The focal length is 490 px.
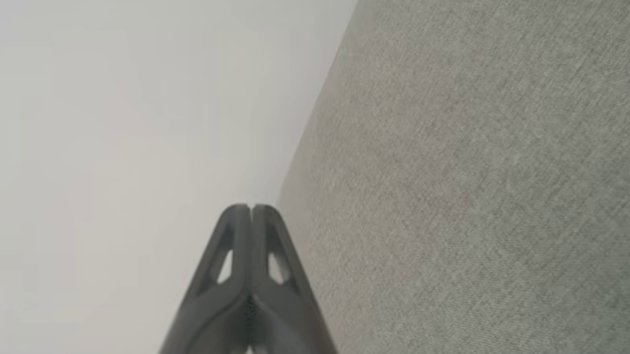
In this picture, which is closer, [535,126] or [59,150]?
[535,126]

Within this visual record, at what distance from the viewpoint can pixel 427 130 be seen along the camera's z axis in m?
0.240

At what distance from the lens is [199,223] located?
679mm

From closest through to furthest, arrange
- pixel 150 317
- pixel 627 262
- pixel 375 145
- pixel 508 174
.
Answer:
pixel 627 262 → pixel 508 174 → pixel 375 145 → pixel 150 317

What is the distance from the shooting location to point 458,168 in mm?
215

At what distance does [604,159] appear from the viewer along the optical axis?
0.515 feet

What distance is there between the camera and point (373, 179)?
280mm

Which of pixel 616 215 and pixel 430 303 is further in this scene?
pixel 430 303

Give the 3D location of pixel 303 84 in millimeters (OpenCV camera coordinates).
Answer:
(-15, -115, 611)

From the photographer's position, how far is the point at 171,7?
523 millimetres

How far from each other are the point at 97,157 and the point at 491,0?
0.496 meters

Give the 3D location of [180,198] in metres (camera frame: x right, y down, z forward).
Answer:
(-0.179, 0.031, 0.642)

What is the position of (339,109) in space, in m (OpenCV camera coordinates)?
(0.017, -0.048, 0.355)

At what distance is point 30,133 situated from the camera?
0.520m

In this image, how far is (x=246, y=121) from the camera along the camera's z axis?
61.9cm

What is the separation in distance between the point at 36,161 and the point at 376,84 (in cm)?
43.5

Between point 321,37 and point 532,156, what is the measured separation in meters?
0.439

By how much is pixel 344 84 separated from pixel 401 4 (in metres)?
0.077

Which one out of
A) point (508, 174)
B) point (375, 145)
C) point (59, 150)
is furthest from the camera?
point (59, 150)

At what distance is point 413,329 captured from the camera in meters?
0.226

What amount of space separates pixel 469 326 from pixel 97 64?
488 mm

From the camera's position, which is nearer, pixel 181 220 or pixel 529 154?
pixel 529 154

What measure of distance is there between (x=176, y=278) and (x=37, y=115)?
12.03 inches
